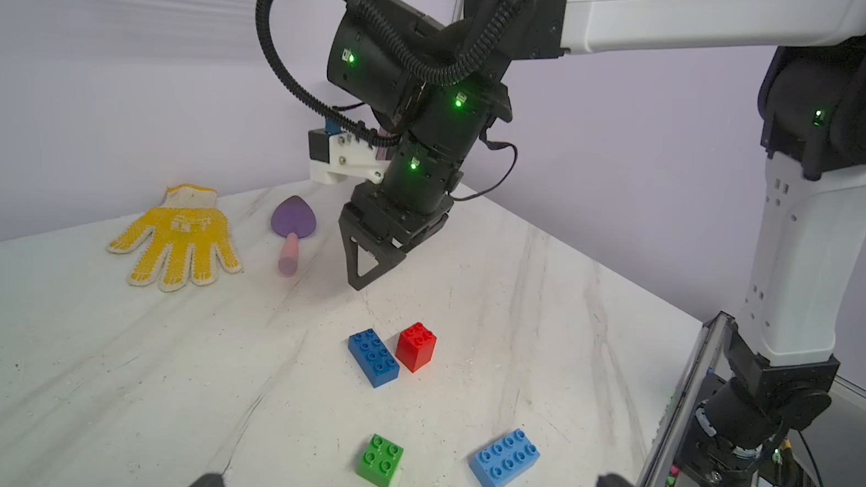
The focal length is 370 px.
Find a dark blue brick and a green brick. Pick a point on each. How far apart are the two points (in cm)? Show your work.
Dark blue brick: pixel (377, 363), depth ≈ 42.0 cm
Green brick: pixel (381, 458), depth ≈ 34.0 cm
Gap in the image plane ≈ 6.6 cm
Depth gap = 42.0 − 34.0 = 8.0 cm
Total distance = √(gap in the image plane² + depth gap²) = √(6.6² + 8.0²) = 10.4 cm
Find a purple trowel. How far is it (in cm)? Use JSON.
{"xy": [293, 223], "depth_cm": 61.7}
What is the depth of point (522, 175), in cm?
86.8
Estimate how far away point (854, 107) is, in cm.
24.0
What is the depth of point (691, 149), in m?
0.649
